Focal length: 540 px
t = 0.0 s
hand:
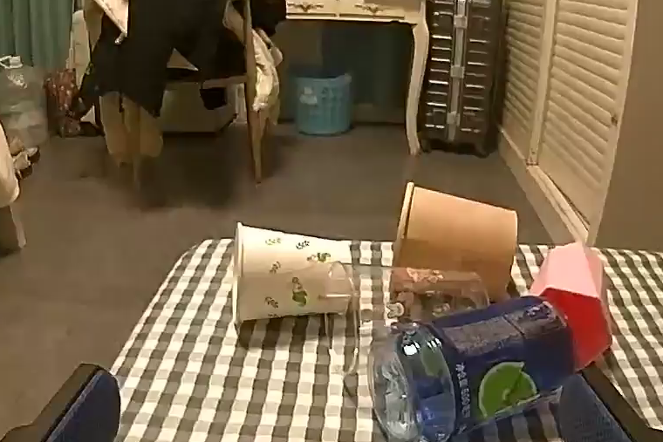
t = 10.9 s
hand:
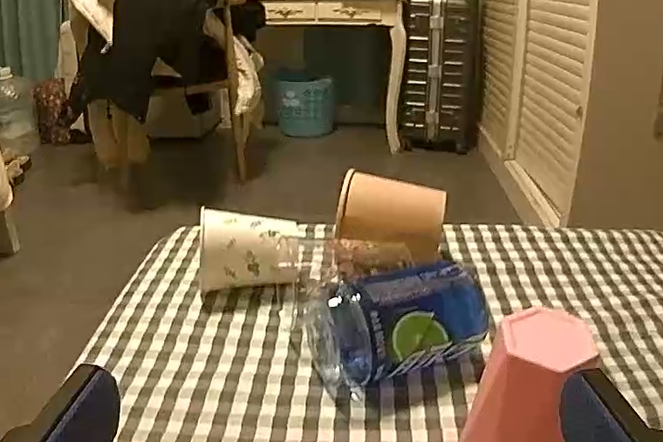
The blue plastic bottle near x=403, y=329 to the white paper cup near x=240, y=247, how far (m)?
~0.161 metres
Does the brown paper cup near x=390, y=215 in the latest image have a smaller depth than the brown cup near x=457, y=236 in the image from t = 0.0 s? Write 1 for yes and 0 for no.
0
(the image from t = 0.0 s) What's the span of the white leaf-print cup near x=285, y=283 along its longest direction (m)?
~0.081 metres
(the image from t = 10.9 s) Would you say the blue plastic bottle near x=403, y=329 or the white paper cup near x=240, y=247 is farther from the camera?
the white paper cup
